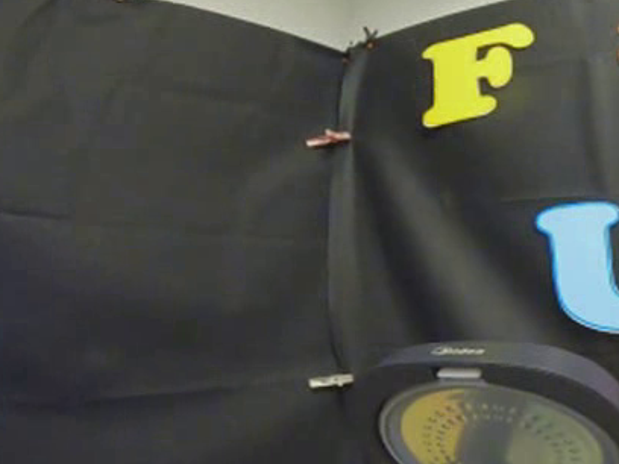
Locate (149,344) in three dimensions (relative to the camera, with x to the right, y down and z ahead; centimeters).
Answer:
(-35.6, 24.1, 96.8)

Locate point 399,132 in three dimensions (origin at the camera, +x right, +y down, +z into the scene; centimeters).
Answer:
(21.5, -28.7, 120.8)

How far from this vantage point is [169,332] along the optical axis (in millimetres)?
996

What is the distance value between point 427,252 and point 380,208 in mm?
210

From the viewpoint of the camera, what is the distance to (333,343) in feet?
3.906

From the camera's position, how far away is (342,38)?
5.365ft

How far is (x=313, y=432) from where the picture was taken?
3.614 feet

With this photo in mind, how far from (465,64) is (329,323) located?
2.578 ft

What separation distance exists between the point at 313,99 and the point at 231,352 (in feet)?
2.481

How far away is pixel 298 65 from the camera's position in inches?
51.07

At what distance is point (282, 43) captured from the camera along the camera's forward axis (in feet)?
4.205

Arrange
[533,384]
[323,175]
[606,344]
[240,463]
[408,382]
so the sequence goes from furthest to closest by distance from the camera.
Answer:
[323,175]
[240,463]
[606,344]
[408,382]
[533,384]

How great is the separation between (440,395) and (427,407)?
2.4cm

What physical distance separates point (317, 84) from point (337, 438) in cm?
105.6

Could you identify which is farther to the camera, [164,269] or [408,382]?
[164,269]

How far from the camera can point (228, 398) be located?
1.025 meters

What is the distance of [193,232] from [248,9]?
2.932 ft

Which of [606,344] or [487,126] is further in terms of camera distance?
[487,126]

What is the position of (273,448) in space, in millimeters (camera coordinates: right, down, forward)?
(-126, 547, 1042)

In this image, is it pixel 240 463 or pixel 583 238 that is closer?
pixel 583 238

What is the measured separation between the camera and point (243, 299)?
3.606ft

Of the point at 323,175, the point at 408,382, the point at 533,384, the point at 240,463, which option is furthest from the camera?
the point at 323,175

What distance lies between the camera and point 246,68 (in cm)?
120.8
